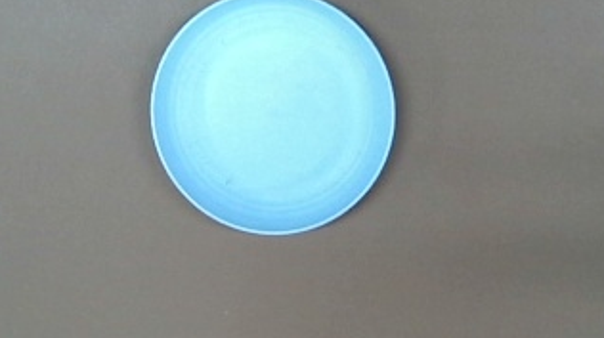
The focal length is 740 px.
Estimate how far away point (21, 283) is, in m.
0.663
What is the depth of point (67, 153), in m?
0.641
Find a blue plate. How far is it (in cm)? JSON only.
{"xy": [274, 102], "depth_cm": 61.9}
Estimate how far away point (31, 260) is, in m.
0.659
